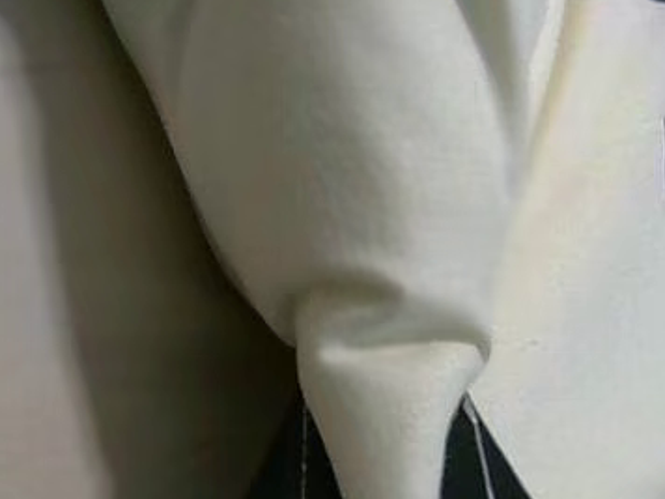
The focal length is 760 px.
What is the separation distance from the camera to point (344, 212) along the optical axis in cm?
7.2

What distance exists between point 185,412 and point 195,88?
0.126 feet

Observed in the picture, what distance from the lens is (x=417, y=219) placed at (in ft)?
0.235

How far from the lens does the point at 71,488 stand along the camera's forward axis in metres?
0.081

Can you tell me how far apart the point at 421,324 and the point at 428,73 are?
0.024 m

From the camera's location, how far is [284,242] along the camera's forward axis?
76mm

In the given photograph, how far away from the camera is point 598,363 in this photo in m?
0.122

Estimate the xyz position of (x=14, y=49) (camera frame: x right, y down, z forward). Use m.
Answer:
(-0.040, -0.025, 0.094)

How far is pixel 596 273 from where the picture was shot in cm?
12.6

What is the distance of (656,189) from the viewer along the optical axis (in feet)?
0.477

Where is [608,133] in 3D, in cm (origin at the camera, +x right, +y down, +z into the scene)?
(4.9, -2.0, 13.7)

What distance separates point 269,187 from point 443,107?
0.018 metres

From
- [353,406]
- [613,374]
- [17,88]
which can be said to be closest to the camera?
[353,406]

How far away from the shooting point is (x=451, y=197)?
0.073 metres

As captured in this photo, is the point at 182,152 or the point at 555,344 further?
the point at 555,344

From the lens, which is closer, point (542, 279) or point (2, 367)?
point (2, 367)

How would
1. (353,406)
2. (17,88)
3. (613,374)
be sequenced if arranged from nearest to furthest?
(353,406) < (17,88) < (613,374)

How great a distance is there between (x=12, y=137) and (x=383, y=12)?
0.048 metres

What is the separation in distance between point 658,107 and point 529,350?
6.7 cm

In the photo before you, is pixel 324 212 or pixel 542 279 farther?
pixel 542 279

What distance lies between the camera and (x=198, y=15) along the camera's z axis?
3.13 inches

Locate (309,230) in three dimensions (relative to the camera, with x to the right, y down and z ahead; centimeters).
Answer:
(-0.2, -0.2, 7.3)
